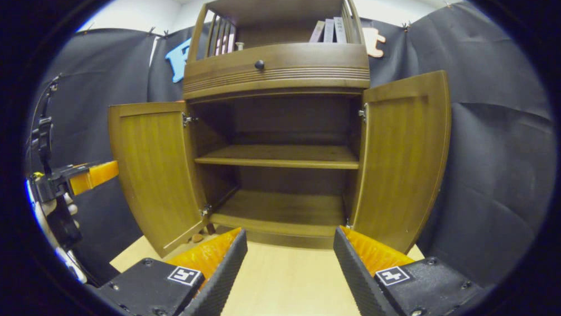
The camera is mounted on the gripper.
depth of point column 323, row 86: 41 centimetres
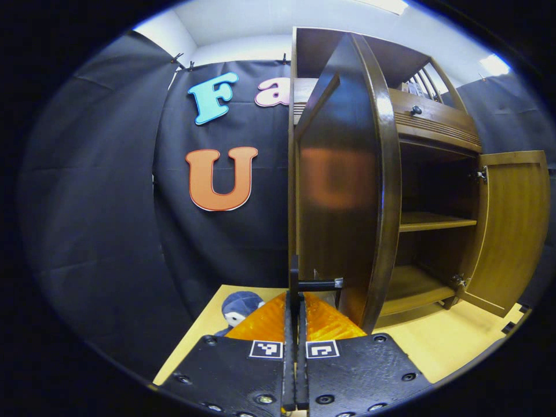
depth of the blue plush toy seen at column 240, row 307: 30 centimetres
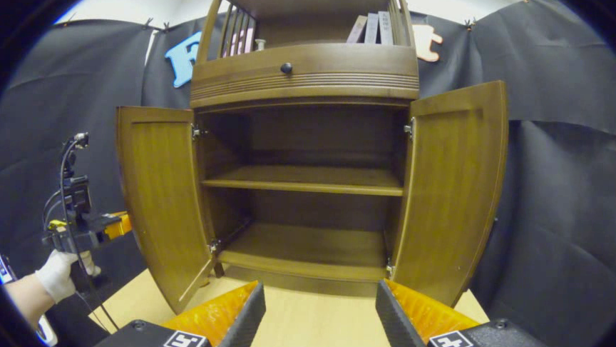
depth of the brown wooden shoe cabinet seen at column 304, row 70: 46 centimetres
